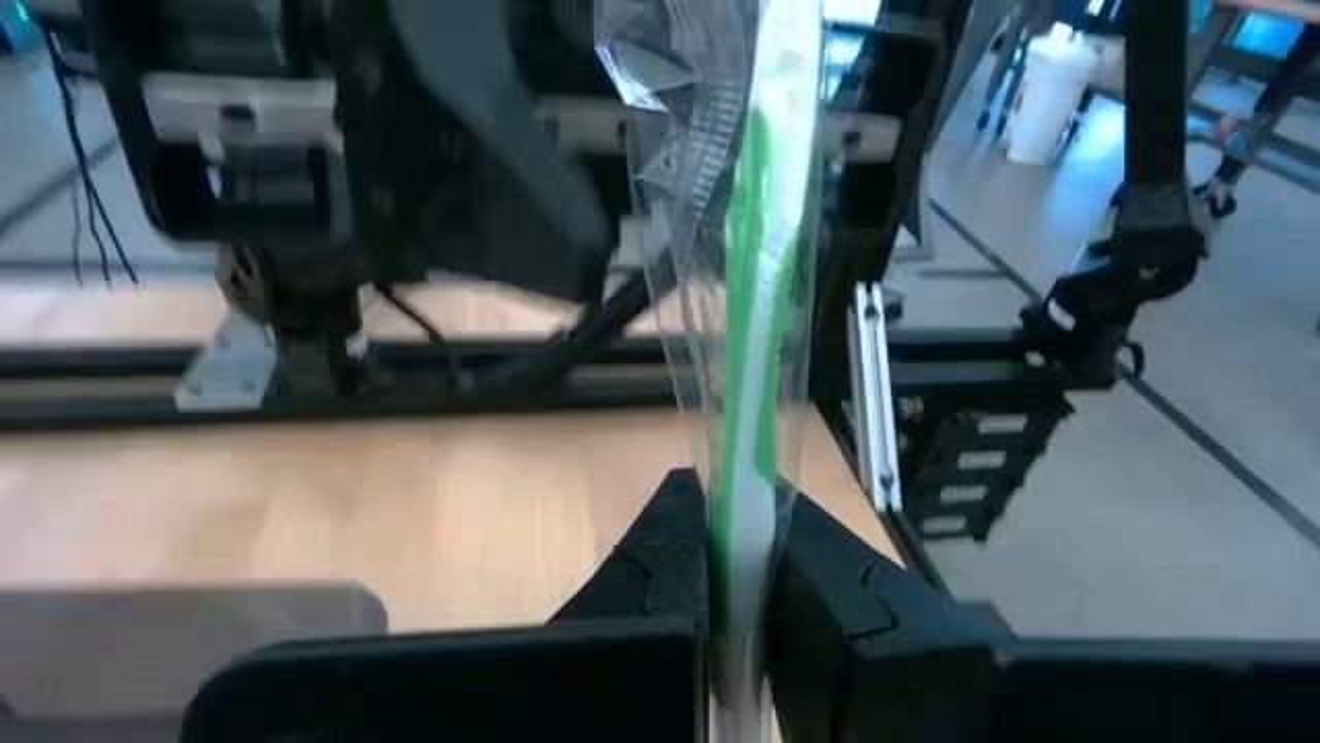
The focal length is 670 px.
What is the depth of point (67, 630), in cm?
26.1
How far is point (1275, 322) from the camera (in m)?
2.539
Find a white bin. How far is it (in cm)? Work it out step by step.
Position in the image: (1061, 58)
Edge pixels: (1022, 87), (1074, 112)
Apparent size = √((1074 − 1022)² + (112 − 87)²) = 58 px
Physical size ≈ 30.2 cm
Depth = focal length × physical size / apparent size = 670 × 30.2 / 58 = 348.9 cm
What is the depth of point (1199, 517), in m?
1.641
